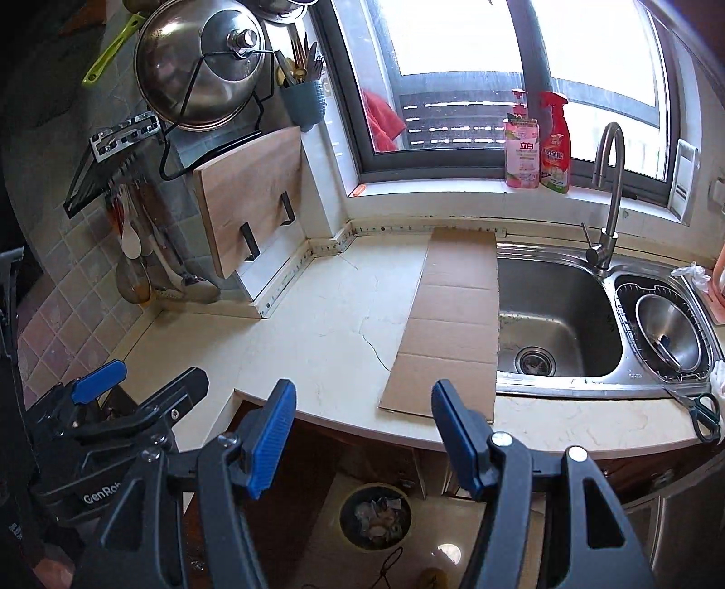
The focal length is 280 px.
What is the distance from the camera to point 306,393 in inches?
17.29

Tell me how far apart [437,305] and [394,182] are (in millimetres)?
446

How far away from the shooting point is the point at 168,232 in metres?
0.487

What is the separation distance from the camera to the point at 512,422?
0.316 metres

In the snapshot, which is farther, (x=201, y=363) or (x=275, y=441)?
(x=201, y=363)

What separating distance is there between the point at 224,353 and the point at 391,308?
1.193ft

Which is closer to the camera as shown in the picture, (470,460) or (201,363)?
(470,460)

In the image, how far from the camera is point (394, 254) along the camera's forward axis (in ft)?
2.216

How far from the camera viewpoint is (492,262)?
0.555 m

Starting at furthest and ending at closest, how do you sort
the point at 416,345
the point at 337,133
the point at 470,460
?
1. the point at 337,133
2. the point at 416,345
3. the point at 470,460

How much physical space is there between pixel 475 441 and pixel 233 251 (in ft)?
1.680

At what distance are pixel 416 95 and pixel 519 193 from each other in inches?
15.76

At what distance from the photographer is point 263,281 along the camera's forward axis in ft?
2.032

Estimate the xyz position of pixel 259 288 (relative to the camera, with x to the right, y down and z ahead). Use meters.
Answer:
(-0.236, -0.048, 0.608)

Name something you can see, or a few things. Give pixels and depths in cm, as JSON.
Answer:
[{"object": "bin", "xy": [375, 516], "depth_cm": 77.8}, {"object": "cardboard", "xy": [453, 326], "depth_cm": 45.7}]

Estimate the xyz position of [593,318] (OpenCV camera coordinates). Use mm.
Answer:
(543, 21, 490)

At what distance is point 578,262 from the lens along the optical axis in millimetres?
516

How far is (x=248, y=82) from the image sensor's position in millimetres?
383
